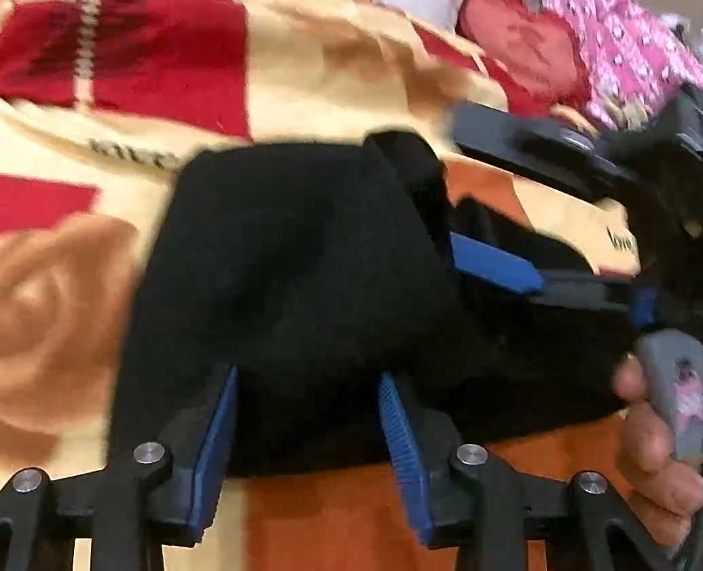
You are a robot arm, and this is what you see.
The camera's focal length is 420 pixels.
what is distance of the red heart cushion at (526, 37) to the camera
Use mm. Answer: 811
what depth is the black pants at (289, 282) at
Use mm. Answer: 130
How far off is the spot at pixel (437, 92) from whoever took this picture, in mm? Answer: 339
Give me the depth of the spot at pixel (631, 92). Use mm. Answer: 964
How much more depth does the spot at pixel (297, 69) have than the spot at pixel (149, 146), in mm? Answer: 75
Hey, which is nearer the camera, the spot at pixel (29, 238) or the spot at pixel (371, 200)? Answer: spot at pixel (371, 200)
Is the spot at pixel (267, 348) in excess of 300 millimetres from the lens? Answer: No
